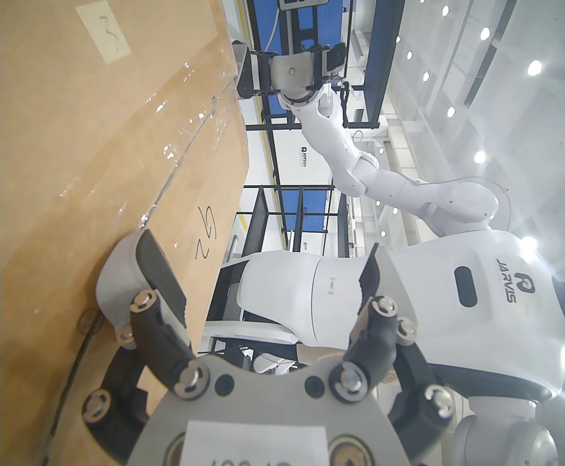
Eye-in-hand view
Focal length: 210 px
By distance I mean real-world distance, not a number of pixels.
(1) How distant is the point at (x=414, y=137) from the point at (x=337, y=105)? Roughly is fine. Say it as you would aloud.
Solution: five thousand six hundred thirty-two millimetres
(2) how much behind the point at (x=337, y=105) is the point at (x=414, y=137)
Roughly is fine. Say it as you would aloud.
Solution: four thousand two hundred thirty-two millimetres
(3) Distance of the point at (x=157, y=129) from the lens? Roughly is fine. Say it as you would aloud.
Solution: one hundred fourteen millimetres
